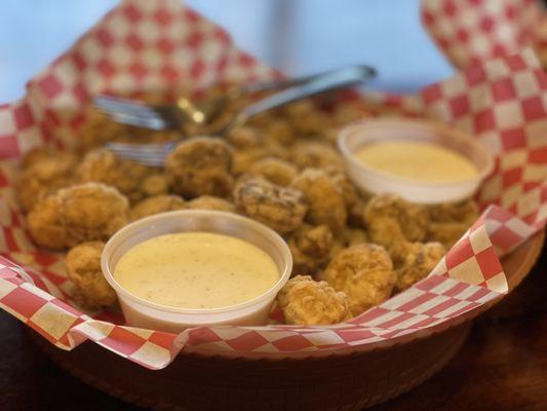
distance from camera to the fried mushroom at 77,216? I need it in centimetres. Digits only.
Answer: 46.9
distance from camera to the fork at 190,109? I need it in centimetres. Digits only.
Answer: 59.2
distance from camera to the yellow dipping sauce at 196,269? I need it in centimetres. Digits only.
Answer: 44.9
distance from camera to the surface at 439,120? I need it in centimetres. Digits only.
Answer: 59.9
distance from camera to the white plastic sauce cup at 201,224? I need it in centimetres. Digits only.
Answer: 47.5
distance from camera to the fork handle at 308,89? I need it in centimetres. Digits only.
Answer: 59.3
